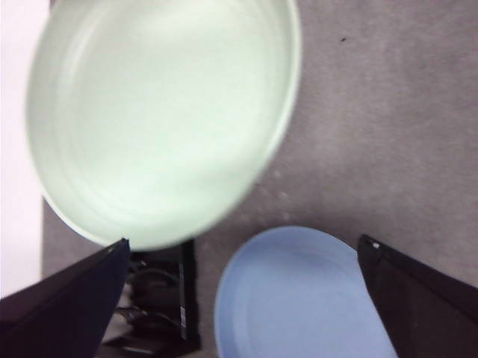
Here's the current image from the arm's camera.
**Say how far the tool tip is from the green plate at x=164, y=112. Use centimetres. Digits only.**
15.3

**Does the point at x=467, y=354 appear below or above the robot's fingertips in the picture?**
below

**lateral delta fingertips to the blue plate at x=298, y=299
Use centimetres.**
right by 1.2

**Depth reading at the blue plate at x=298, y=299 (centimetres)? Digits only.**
8.4

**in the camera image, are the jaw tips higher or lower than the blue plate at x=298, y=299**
higher

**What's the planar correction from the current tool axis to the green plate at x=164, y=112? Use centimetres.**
left by 5.8, up by 3.1

